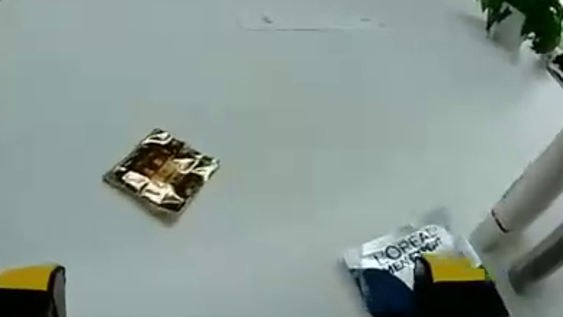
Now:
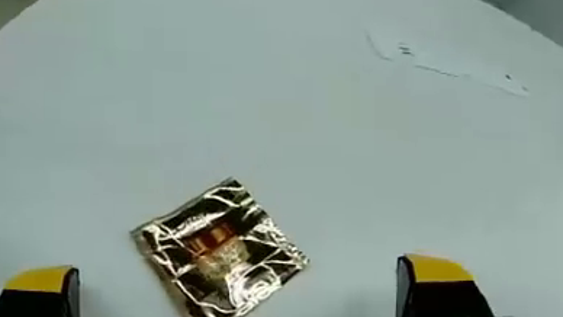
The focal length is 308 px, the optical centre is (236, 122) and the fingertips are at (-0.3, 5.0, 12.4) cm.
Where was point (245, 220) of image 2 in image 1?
[172, 148]
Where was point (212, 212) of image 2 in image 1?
[151, 149]
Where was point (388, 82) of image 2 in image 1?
[262, 48]
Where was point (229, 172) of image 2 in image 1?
[154, 126]
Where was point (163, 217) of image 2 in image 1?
[119, 163]
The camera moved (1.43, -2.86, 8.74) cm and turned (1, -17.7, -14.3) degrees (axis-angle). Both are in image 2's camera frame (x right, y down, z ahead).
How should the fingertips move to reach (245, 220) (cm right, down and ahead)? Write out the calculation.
Same point in image 1: (172, 148)
Lens distortion: small
With the camera's turn undone = (172, 148) rotated by (-1, 17.7, 14.3) degrees = (262, 148)
Parallax in y = 148 - 220 = -72 px
Pixels from centre = 148 - 122 = 26 px
Depth = (focal length * move down - pixels from centre * move ahead) / parallax = (308 * (-2.86) - 26 * 8.74) / (-72) = (-880.88 - 227.24) / (-72) = -1108.12 / (-72) = 15.4 cm
Right of the camera: about 0.5 cm
Down from the camera: about 5.1 cm
Offset = (right, down, depth) - fingertips = (0.5, 5.1, 15.4) - (-0.3, 5.0, 12.4) = (0.8, 0.1, 3.0) cm
Would the fingertips close on that exact spot? no
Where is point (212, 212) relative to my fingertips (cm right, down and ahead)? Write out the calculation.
Same point in image 1: (151, 149)
Lens distortion: small
With the camera's turn undone = (151, 149) rotated by (-1, 17.7, 14.3) degrees = (243, 144)
Parallax in y = 144 - 212 = -68 px
Pixels from centre = 144 - 122 = 22 px
Depth = (focal length * move down - pixels from centre * move ahead) / parallax = (308 * (-2.86) - 22 * 8.74) / (-68) = (-880.88 - 192.28) / (-68) = -1073.16 / (-68) = 15.8 cm
Right of the camera = (x - centre x) * depth / focal length = (212 - 236) * 15.8 / 308 = -1.2 cm
Down from the camera = (y - centre y) * depth / focal length = (212 - 122) * 15.8 / 308 = 4.6 cm
Offset = (right, down, depth) - fingertips = (-1.2, 4.6, 15.8) - (-0.3, 5.0, 12.4) = (-0.9, -0.4, 3.4) cm
Would the fingertips close on that exact spot? no
